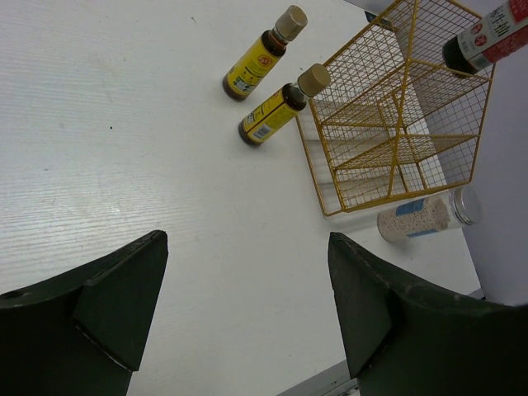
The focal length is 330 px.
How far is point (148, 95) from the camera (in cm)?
40.5
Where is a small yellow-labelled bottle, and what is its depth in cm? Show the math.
Position in the image: (289, 101)
Edge pixels: (275, 93), (294, 115)
Span in pixels = √((294 − 275)² + (115 − 93)²) = 29 px
True span ≈ 3.5 cm
Depth = focal length × true span ÷ span in pixels = 330 × 3.5 ÷ 29 = 39.8 cm
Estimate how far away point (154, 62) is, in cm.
42.3
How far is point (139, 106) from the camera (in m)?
0.395
